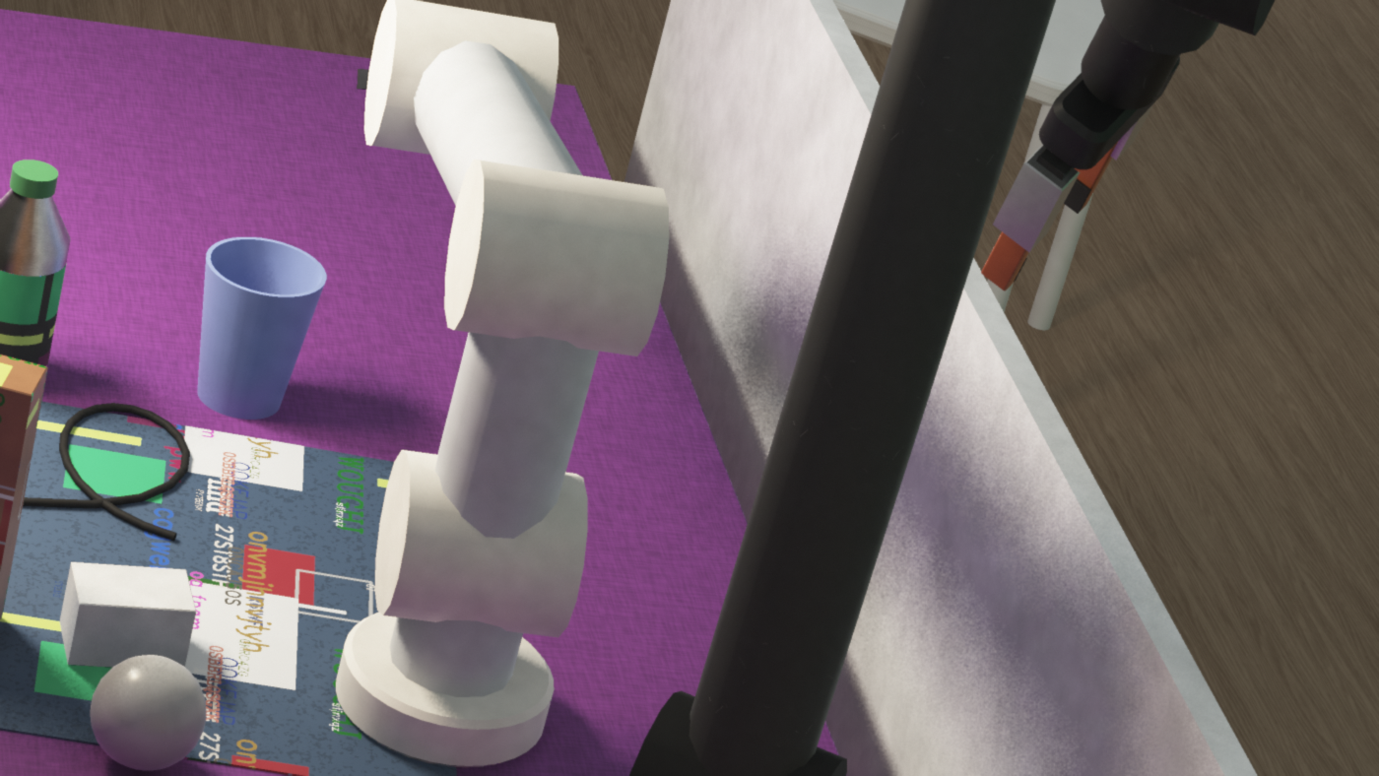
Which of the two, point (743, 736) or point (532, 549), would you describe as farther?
point (532, 549)

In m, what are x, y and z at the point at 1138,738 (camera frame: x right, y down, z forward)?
(0.252, 0.196, 2.130)

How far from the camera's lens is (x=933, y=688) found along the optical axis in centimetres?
244.3

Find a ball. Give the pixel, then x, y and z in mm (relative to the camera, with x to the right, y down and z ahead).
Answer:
(148, 712), at (-309, 185, 2167)

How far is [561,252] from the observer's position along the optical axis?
6.993 ft

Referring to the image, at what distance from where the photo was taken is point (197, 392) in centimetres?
260.6

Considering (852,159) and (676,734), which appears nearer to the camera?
(676,734)

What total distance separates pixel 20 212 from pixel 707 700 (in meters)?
0.734

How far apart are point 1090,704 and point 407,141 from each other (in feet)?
1.981

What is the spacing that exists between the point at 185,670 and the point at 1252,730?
75.14 inches

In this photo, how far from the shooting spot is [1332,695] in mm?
3988

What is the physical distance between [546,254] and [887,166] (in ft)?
1.105

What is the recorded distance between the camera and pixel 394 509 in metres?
2.273

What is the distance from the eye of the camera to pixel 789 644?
1945mm

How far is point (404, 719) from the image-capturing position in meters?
2.269

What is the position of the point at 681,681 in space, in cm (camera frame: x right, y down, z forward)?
(-0.5, 18.8, 243.3)

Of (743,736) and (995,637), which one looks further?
(995,637)

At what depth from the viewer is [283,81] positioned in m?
3.079

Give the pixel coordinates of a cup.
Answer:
(254, 323)
